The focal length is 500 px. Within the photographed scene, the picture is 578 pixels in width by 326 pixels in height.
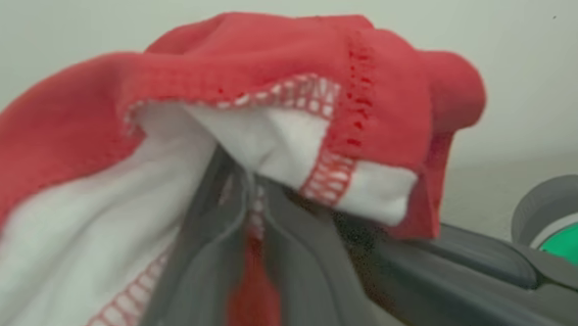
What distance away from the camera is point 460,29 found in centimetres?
74.9

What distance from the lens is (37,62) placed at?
0.509 m

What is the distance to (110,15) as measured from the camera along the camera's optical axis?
0.521 metres

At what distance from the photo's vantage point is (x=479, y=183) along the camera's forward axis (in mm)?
690

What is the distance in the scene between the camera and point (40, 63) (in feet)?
1.678

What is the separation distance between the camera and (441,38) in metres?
0.743

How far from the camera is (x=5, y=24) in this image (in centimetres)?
47.8

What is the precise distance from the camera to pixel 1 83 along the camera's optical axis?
1.649 ft

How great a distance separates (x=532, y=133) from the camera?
94.4cm

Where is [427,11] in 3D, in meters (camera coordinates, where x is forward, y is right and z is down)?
(0.707, 0.199, -0.217)

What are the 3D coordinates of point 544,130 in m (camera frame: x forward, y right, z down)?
(0.957, 0.482, -0.063)

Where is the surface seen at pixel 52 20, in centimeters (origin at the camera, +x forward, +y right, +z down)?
(49.6, -25.1, -15.1)
